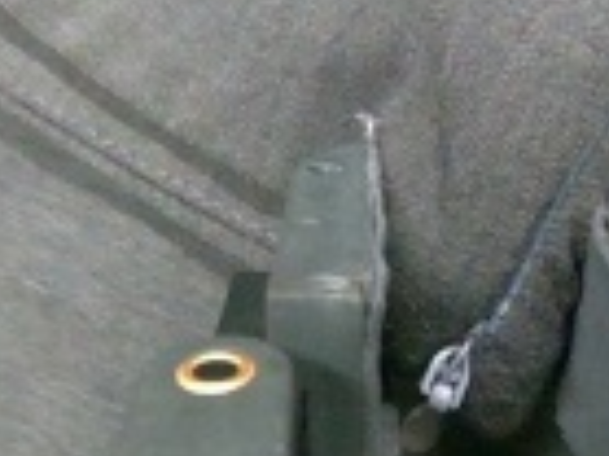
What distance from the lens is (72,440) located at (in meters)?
0.11

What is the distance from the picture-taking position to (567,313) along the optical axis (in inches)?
3.60

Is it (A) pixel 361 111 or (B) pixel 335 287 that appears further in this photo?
(A) pixel 361 111

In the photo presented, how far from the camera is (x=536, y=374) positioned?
94 millimetres

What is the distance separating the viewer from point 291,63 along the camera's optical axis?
0.13m

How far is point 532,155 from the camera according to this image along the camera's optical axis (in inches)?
3.62

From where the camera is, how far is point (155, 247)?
128mm

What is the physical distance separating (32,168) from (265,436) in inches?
3.08

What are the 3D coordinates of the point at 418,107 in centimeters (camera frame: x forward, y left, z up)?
(11.5, -1.4, 1.5)

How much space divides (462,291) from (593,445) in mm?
19

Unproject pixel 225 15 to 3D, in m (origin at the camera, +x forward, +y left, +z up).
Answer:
(0.140, 0.011, 0.032)

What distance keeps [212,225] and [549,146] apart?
5.3 centimetres

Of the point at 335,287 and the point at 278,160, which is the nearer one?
the point at 335,287

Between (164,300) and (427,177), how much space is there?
0.04 metres

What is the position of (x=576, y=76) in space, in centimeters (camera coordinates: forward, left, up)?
(9.0, -2.6, 1.5)

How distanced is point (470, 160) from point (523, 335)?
1.8 cm

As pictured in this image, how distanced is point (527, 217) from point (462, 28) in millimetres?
24

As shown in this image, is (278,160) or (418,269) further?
(278,160)

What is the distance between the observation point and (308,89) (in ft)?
0.43

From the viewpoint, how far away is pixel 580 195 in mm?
89

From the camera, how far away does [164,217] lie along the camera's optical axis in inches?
5.13
